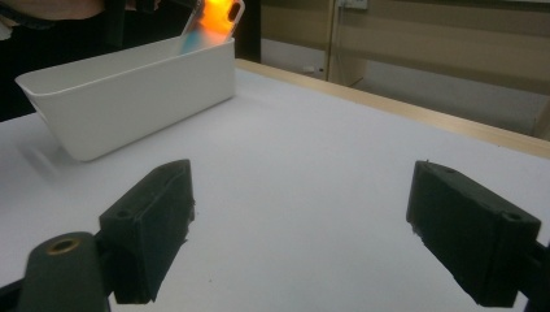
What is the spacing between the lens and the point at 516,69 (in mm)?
1251

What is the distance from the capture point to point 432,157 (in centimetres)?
34.0

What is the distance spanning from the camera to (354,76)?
2.087m

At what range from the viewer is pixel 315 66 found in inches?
91.65

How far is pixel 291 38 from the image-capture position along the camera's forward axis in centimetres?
184.7

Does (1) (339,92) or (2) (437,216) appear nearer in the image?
(2) (437,216)

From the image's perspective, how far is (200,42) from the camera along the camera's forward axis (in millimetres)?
464

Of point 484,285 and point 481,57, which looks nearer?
point 484,285

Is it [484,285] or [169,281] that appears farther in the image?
[169,281]

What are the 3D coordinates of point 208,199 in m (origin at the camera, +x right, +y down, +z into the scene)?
(-0.069, 0.046, 0.293)

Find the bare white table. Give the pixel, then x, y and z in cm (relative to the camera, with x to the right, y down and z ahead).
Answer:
(311,169), at (4.3, 1.6, 32.7)

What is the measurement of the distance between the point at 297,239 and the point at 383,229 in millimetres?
80

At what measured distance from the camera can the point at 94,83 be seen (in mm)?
310

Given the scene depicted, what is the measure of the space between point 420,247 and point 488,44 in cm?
144.3

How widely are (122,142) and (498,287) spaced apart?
390mm

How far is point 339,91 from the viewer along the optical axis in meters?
0.553

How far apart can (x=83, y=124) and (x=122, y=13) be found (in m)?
0.166

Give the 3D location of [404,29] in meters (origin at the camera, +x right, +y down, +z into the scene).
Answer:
(0.665, -0.649, 1.440)
